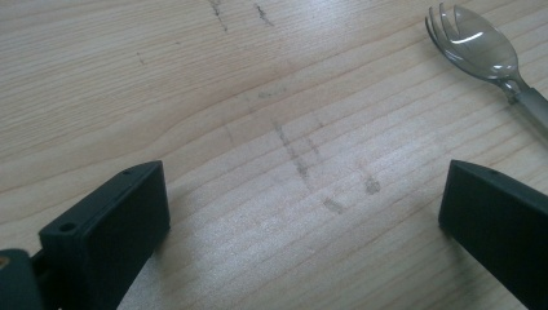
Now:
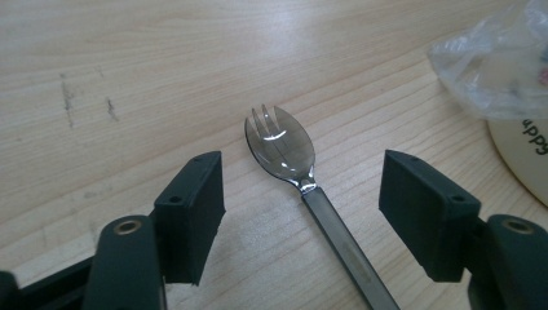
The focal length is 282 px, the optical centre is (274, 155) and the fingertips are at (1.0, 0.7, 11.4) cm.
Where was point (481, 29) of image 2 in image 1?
out of view
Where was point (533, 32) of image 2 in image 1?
out of view
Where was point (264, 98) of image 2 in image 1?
[427, 4]
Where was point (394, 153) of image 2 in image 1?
out of view
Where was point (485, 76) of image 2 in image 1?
out of view
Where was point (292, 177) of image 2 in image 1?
[494, 78]
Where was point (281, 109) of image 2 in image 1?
[465, 8]
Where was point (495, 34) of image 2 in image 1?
out of view
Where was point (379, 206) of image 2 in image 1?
out of view
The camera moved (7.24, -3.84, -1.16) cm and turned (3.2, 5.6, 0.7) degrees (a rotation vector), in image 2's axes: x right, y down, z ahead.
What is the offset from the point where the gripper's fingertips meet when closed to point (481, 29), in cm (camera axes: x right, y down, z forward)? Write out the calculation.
In image 1: out of view, so can't triangulate
Estimated depth ≈ 18.7 cm
Right of the camera ≈ 13.9 cm
Down from the camera ≈ -8.5 cm
From the fingertips = (right, down, depth) - fingertips = (13.9, -8.5, 18.7) - (1.0, 0.7, 11.4) = (12.9, -9.2, 7.3) cm
Between the fingers? no
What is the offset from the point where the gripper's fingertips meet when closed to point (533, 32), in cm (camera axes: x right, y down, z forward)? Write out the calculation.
In image 1: out of view, so can't triangulate
Estimated depth ≈ 14.8 cm
Right of the camera = (x - centre x) × depth / focal length = (533 - 274) × 14.8 / 282 = 13.6 cm
Down from the camera = (y - centre y) × depth / focal length = (32 - 155) × 14.8 / 282 = -6.5 cm
From the fingertips = (right, down, depth) - fingertips = (13.6, -6.5, 14.8) - (1.0, 0.7, 11.4) = (12.6, -7.2, 3.4) cm
Between the fingers? no
